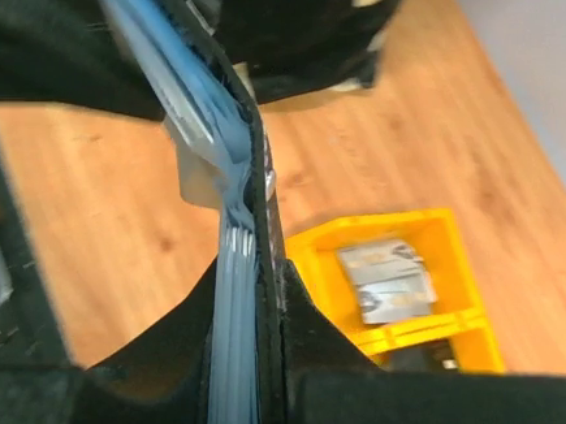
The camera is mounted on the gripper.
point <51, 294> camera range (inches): 19.6
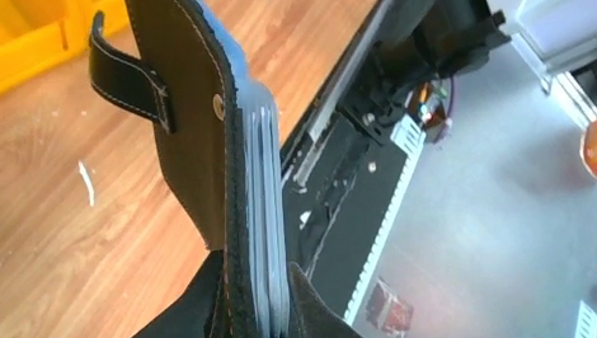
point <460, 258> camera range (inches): 24.6
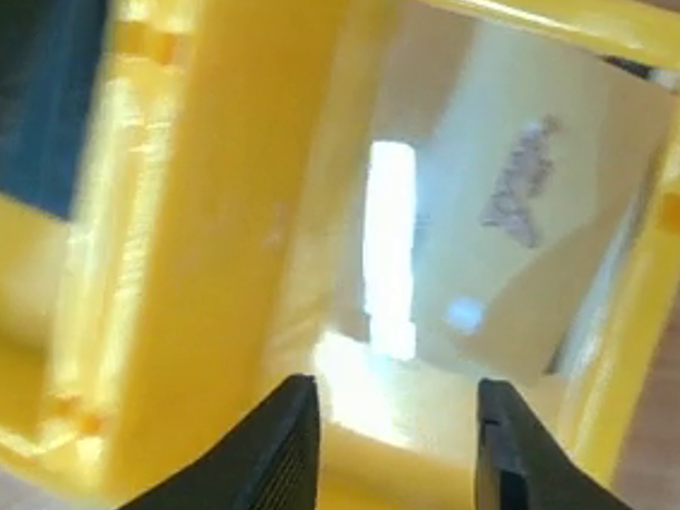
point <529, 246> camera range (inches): 10.5
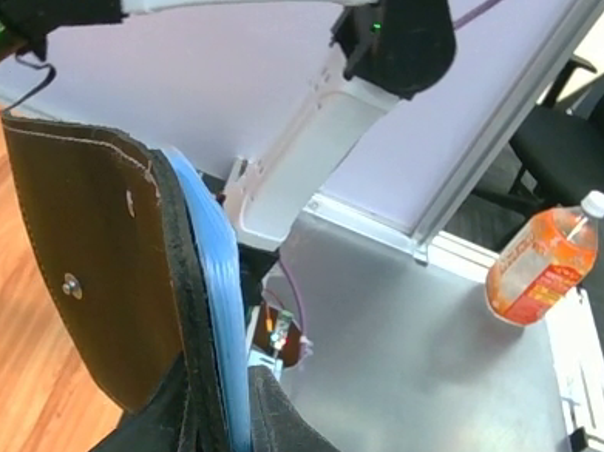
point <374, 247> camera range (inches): 38.3
